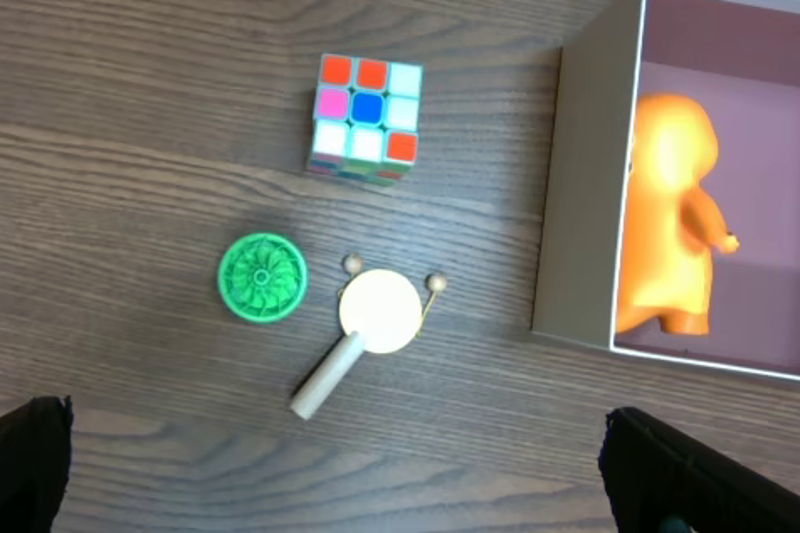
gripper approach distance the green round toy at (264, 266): 20.4 cm.
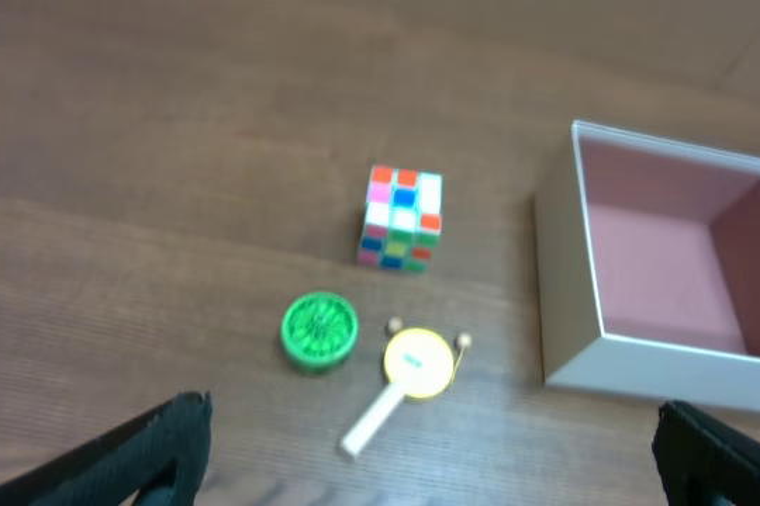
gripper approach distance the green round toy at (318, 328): 18.8 cm.
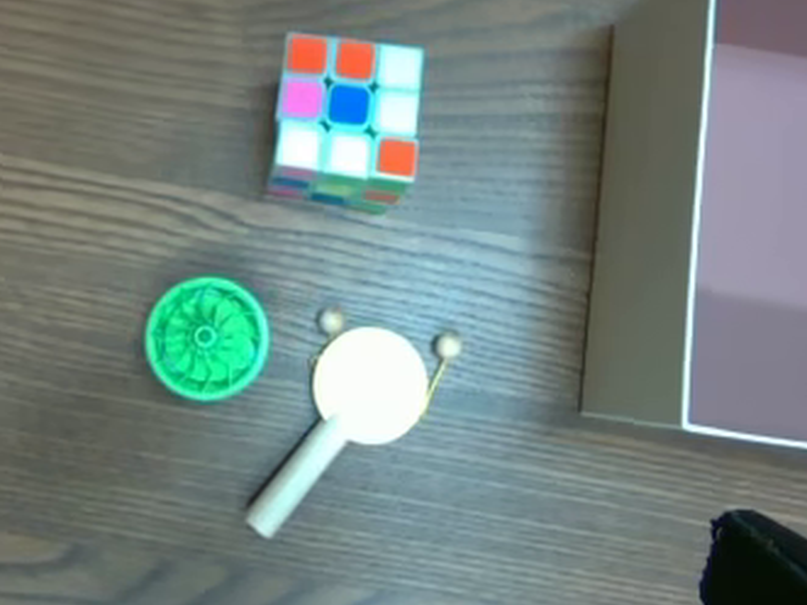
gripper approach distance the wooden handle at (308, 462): 19.2 cm.
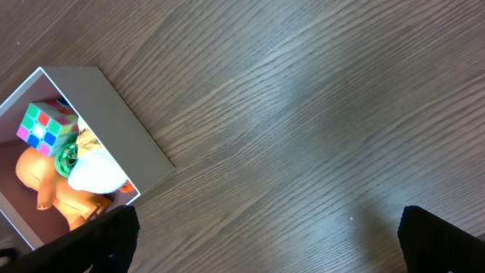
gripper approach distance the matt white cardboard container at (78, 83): 26.5 cm.
